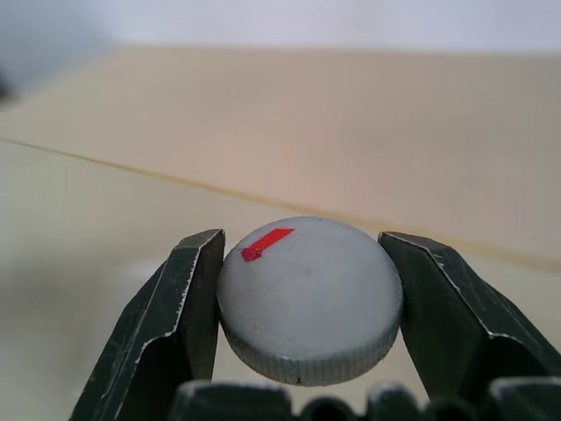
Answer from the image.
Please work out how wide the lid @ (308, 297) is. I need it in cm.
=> I'd put it at 4 cm.
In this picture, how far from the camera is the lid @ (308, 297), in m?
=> About 0.08 m.
